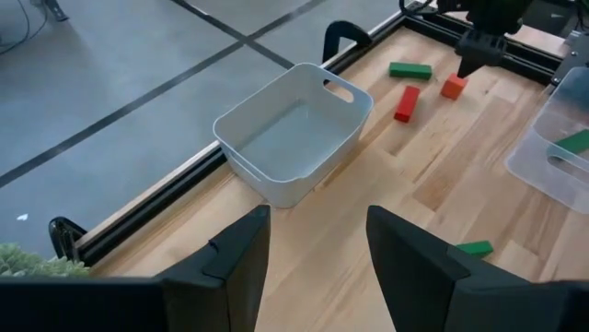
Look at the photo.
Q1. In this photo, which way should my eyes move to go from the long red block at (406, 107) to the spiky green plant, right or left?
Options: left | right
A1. left

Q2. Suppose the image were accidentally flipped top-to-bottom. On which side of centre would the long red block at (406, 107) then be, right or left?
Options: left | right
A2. right

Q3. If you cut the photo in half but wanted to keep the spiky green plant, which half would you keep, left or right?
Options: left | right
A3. left

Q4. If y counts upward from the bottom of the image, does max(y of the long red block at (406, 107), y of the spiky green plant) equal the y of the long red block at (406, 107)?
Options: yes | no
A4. yes

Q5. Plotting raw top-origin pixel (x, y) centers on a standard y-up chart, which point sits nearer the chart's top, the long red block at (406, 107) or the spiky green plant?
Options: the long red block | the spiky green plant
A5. the spiky green plant

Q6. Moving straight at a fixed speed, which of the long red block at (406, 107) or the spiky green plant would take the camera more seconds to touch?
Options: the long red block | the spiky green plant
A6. the long red block

